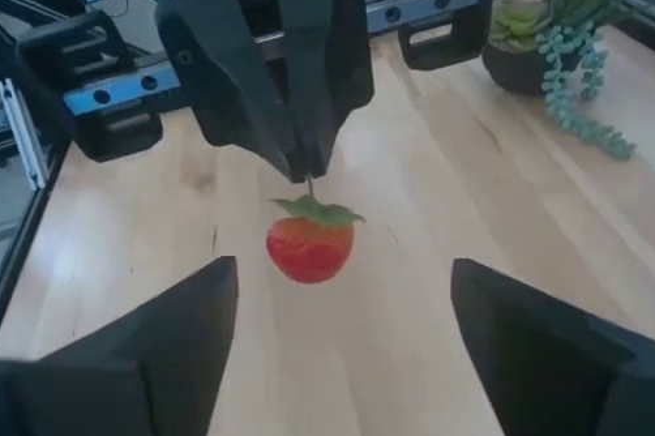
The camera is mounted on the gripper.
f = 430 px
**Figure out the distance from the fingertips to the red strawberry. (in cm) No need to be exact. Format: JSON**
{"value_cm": 2}

